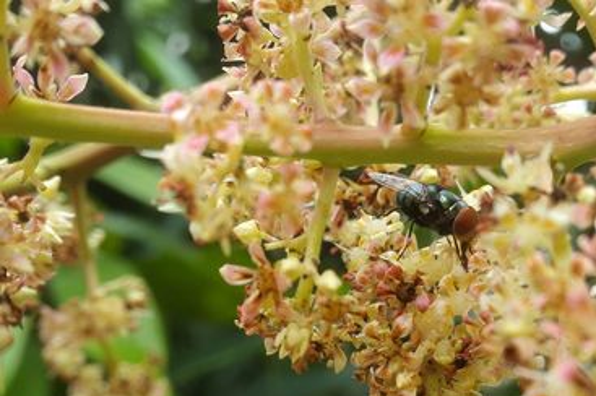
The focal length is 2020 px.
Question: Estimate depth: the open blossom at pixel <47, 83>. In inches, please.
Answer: Estimated at 6.2 inches.

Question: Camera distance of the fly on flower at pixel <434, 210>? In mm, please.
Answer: I'd estimate 168 millimetres.

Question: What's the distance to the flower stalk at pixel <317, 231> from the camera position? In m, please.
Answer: Estimated at 0.159 metres.

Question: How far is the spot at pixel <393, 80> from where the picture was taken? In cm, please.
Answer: I'd say 15.1 centimetres.

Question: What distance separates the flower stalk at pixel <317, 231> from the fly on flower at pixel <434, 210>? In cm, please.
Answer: Somewhere around 1.3 centimetres.

